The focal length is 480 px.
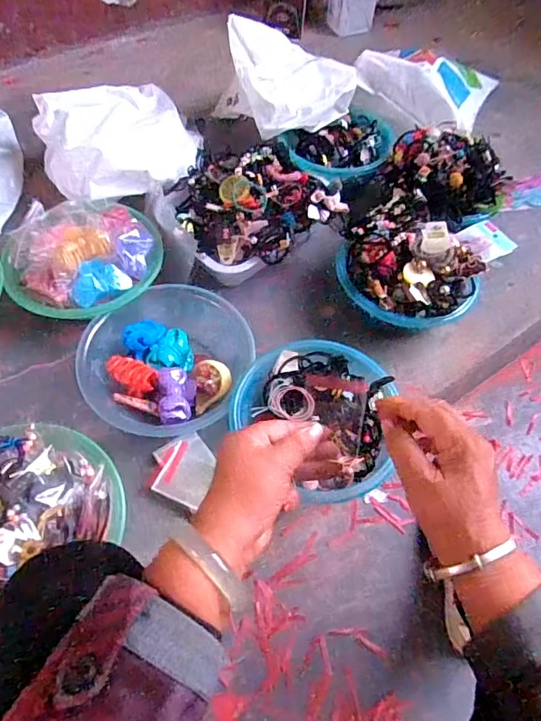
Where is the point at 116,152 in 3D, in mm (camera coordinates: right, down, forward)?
(-262, -355, 822)

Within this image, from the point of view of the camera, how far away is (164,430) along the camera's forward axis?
2.173ft

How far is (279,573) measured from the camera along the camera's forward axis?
765 mm

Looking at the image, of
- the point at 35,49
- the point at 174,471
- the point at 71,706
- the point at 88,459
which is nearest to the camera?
the point at 71,706

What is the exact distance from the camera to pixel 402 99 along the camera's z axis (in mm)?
978

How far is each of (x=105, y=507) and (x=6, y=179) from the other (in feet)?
2.295

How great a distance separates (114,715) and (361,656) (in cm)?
57.0

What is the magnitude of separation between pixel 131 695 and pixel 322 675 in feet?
1.781

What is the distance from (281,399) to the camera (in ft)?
2.184

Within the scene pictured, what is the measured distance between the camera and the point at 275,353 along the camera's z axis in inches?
26.84

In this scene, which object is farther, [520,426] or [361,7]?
[361,7]

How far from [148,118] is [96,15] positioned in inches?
19.24

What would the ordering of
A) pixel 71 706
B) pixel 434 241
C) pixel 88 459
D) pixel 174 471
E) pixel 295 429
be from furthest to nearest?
pixel 434 241, pixel 174 471, pixel 88 459, pixel 295 429, pixel 71 706

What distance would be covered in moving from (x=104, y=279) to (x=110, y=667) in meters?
0.555

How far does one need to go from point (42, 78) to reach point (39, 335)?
2.734ft

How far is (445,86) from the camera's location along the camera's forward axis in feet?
3.209

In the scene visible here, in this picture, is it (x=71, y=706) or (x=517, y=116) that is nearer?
(x=71, y=706)

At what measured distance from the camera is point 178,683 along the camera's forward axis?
0.279 meters

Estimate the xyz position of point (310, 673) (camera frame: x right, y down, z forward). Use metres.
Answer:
(0.058, 0.460, 0.706)

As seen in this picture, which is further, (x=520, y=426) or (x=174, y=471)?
(x=520, y=426)

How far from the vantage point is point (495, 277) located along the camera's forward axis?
0.900m

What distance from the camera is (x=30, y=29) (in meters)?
1.123

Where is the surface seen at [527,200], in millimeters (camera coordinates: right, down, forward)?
(458, -285, 856)
